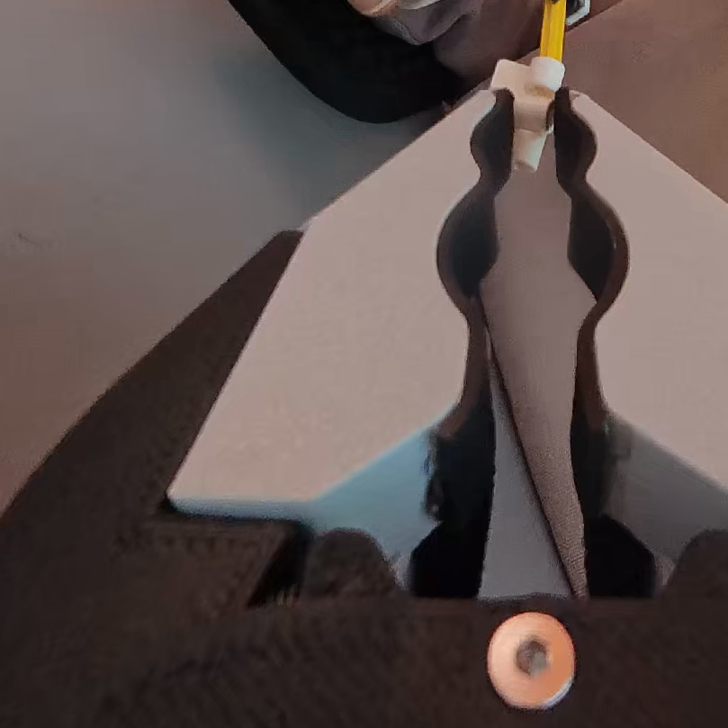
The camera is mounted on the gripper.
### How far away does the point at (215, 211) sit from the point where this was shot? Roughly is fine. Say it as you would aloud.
Twenty-three centimetres

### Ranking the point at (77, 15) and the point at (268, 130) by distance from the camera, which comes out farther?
The point at (268, 130)

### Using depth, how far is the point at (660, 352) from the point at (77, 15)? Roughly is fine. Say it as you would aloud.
Twenty-two centimetres

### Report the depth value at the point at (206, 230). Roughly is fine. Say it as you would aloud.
Twenty-two centimetres

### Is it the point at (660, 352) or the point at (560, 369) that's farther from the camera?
The point at (560, 369)

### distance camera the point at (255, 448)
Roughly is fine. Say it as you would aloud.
Eight centimetres

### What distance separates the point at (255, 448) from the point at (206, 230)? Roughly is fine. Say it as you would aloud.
Fifteen centimetres

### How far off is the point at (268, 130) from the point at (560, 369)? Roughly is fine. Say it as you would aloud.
Fourteen centimetres

